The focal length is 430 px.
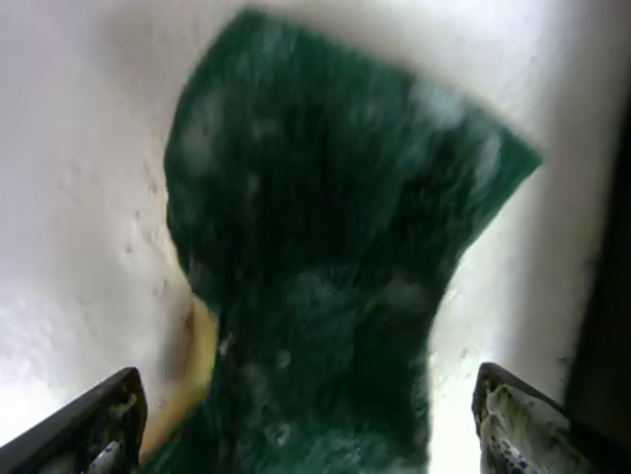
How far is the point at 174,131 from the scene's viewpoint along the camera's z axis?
9.8 cm

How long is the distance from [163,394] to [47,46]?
0.084 m

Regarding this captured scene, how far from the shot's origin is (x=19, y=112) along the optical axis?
93 millimetres

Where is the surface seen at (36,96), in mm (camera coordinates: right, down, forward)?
(-62, -31, 93)

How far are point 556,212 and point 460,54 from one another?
50 mm

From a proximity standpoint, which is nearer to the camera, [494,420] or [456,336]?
[494,420]

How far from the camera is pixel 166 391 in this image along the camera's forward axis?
105mm

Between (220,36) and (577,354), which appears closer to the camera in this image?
(220,36)

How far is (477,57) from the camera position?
0.107 meters

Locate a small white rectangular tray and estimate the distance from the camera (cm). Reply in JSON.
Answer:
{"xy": [8, 237], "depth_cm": 9.6}

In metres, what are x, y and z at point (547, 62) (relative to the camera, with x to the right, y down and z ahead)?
(0.059, -0.044, 0.108)

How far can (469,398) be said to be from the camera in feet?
0.399

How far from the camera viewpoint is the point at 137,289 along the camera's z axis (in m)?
0.101

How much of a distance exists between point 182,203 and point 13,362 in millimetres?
55

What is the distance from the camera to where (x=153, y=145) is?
98 millimetres

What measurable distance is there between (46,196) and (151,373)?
0.048m

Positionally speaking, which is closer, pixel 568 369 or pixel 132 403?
pixel 132 403

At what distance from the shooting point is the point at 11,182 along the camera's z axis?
9.5 cm

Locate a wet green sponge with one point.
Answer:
(325,265)
